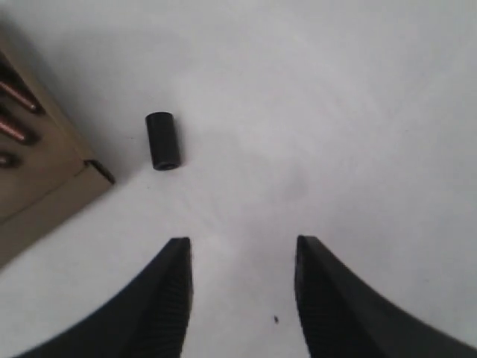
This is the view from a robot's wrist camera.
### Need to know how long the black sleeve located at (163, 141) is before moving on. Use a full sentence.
A ruler laid along the black sleeve located at (163, 141) would read about 4.0 centimetres.

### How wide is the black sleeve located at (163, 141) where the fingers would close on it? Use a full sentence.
Width-wise, the black sleeve located at (163, 141) comes in at 2.0 centimetres.

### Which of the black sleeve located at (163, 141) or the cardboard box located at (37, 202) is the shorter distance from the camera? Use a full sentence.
The black sleeve located at (163, 141) and the cardboard box located at (37, 202) differ in depth, and the closer of them is the cardboard box.

